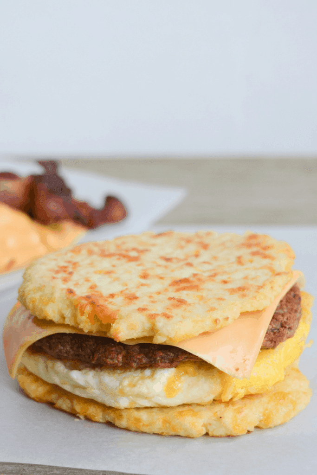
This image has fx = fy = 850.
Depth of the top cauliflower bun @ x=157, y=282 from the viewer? 0.323 metres
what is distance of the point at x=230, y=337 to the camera 0.300 metres
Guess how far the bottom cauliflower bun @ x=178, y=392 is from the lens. 0.300 metres
